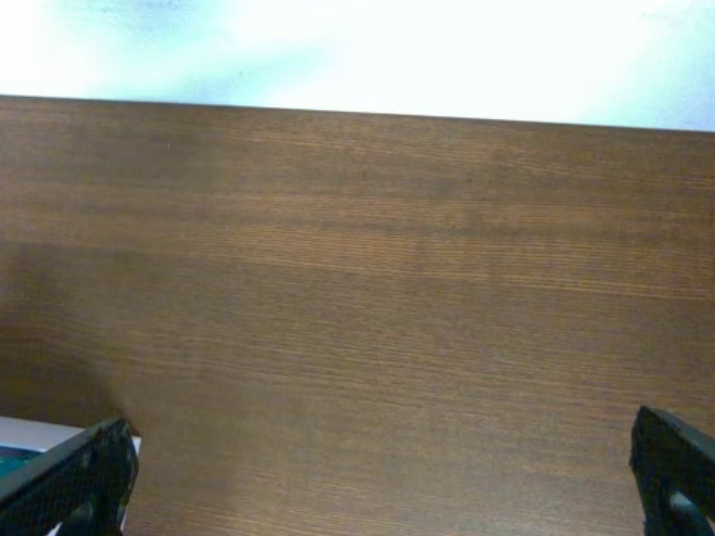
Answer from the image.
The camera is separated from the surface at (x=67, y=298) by 0.430 m.
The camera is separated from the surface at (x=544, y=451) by 0.359 m.
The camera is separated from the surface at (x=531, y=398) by 0.369 m.
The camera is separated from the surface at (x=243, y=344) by 0.402 m.
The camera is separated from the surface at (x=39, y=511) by 0.070 m.
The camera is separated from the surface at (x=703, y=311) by 0.371 m.
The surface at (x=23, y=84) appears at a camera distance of 0.472 m.
